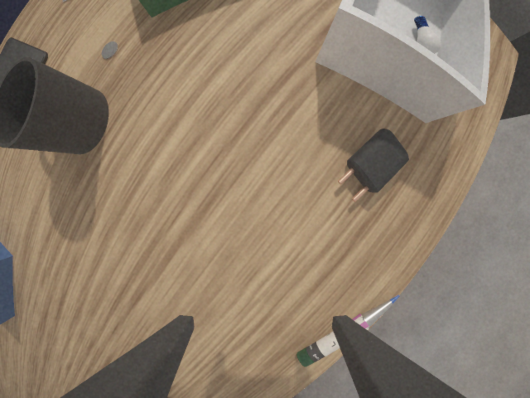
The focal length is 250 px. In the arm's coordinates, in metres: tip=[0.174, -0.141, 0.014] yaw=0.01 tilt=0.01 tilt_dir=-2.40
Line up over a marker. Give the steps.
Marker: pixel (330, 340)
Where the gripper would land: (264, 258)
Gap right in the picture: about 0.062 m
Gap up in the picture: about -0.081 m
Picture right, in the arm's axes = (cos(yaw), sin(yaw)) = (cos(0.01), sin(0.01)) = (1.000, 0.010)
Picture up, in the arm's axes = (-sin(yaw), cos(yaw)) = (-0.010, 1.000)
Move = gap right * picture right + gap up * picture up = 0.062 * (1.000, 0.010) + (-0.081) * (-0.010, 1.000) = (0.063, -0.080) m
Goal = tip + move = (0.174, -0.141) + (0.063, -0.080) = (0.237, -0.221) m
Length of the move = sqrt(0.063^2 + (-0.080)^2) = 0.102 m
Lined up already (within 0.02 m)? 0.102 >= 0.02, so no
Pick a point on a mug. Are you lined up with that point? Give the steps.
Mug: pixel (52, 111)
Where the gripper would land: (264, 258)
Gap right in the picture: about -0.154 m
Gap up in the picture: about 0.122 m
Picture right, in the arm's axes = (cos(yaw), sin(yaw)) = (cos(0.01), sin(0.01)) = (1.000, 0.010)
Picture up, in the arm's axes = (-sin(yaw), cos(yaw)) = (-0.010, 1.000)
Move = gap right * picture right + gap up * picture up = -0.154 * (1.000, 0.010) + 0.122 * (-0.010, 1.000) = (-0.155, 0.120) m
Goal = tip + move = (0.174, -0.141) + (-0.155, 0.120) = (0.019, -0.021) m
Length of the move = sqrt((-0.155)^2 + 0.120^2) = 0.196 m
Lined up (within 0.02 m)? 0.196 >= 0.02, so no
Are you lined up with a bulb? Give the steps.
Bulb: pixel (426, 35)
Where the gripper would land: (264, 258)
Gap right in the picture: about 0.157 m
Gap up in the picture: about 0.212 m
Picture right, in the arm's axes = (cos(yaw), sin(yaw)) = (cos(0.01), sin(0.01)) = (1.000, 0.010)
Picture up, in the arm's axes = (-sin(yaw), cos(yaw)) = (-0.010, 1.000)
Move = gap right * picture right + gap up * picture up = 0.157 * (1.000, 0.010) + 0.212 * (-0.010, 1.000) = (0.155, 0.214) m
Goal = tip + move = (0.174, -0.141) + (0.155, 0.214) = (0.329, 0.073) m
Length of the move = sqrt(0.155^2 + 0.214^2) = 0.264 m
Lined up (within 0.02 m)? 0.264 >= 0.02, so no
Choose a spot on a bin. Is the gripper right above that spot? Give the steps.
Bin: pixel (408, 61)
Where the gripper would land: (264, 258)
Gap right in the picture: about 0.100 m
Gap up in the picture: about 0.151 m
Picture right, in the arm's axes = (cos(yaw), sin(yaw)) = (cos(0.01), sin(0.01)) = (1.000, 0.010)
Picture up, in the arm's axes = (-sin(yaw), cos(yaw)) = (-0.010, 1.000)
Move = gap right * picture right + gap up * picture up = 0.100 * (1.000, 0.010) + 0.151 * (-0.010, 1.000) = (0.098, 0.152) m
Goal = tip + move = (0.174, -0.141) + (0.098, 0.152) = (0.272, 0.011) m
Length of the move = sqrt(0.098^2 + 0.152^2) = 0.181 m
Lined up (within 0.02 m)? 0.181 >= 0.02, so no
